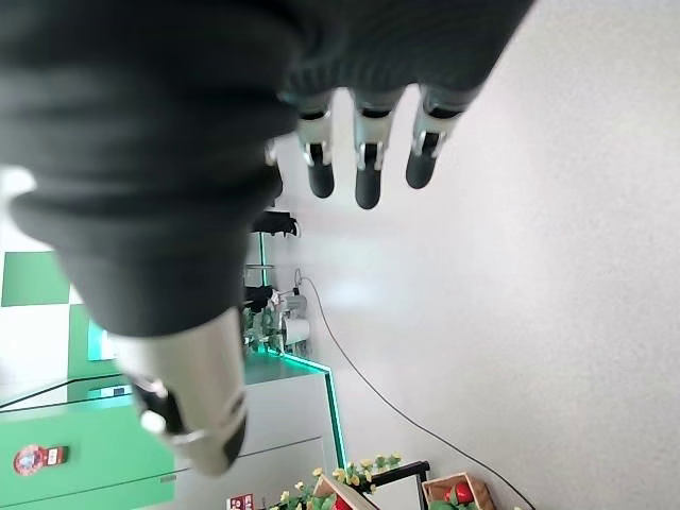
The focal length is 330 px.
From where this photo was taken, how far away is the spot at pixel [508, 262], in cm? 88.2 cm
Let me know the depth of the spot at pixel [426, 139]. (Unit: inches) 5.9 in
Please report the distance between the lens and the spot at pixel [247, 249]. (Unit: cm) 8.2 cm
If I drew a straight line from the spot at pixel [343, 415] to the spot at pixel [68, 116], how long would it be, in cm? 200.3 cm
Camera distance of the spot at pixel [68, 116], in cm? 5.2 cm
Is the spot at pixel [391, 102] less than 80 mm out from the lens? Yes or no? no
